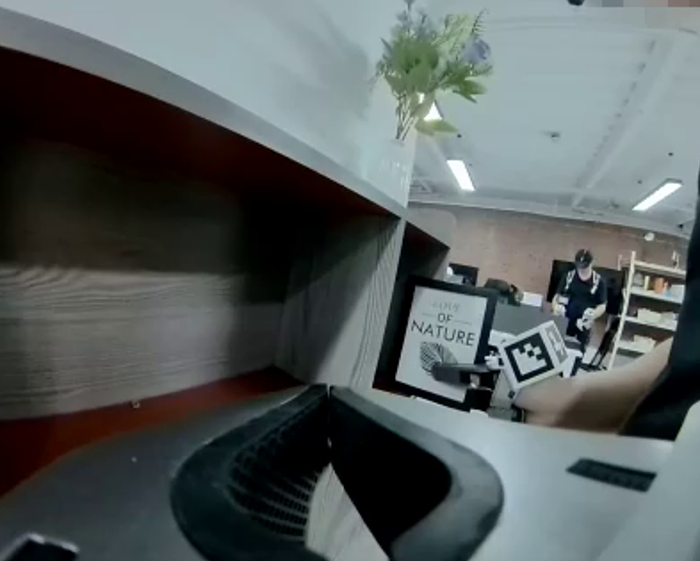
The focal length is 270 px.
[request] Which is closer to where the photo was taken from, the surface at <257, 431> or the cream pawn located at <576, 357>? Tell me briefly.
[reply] I'd need a view that shows the cream pawn, and this one doesn't.
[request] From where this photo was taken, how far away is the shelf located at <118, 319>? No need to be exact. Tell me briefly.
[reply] About 7 inches.
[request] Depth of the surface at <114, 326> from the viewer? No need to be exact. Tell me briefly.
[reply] The surface at <114, 326> sits about 7 inches away.
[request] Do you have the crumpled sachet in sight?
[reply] no
